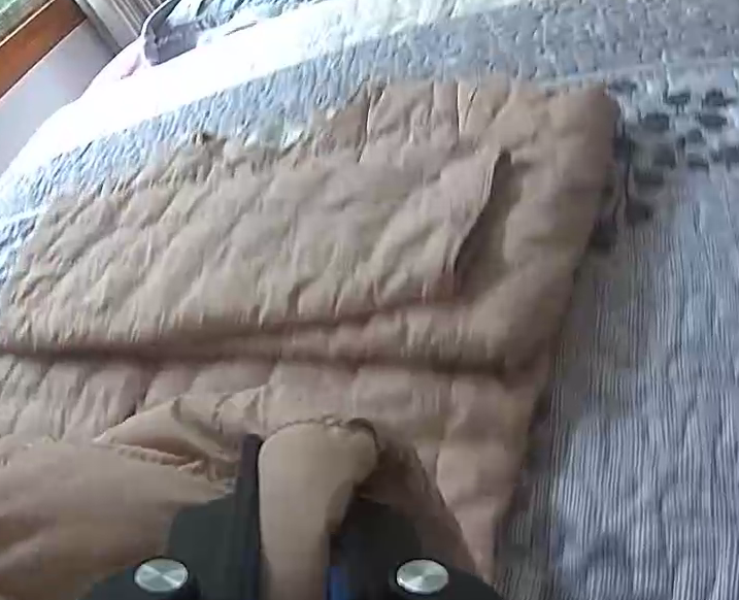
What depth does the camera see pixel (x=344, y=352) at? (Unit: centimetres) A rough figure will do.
approx. 30 cm
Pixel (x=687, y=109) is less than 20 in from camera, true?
yes
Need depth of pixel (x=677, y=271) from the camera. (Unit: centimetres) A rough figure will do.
approx. 28 cm
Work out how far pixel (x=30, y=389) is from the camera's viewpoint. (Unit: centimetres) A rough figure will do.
approx. 39 cm
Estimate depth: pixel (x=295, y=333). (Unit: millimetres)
approx. 320 mm
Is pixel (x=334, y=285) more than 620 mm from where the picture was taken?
no
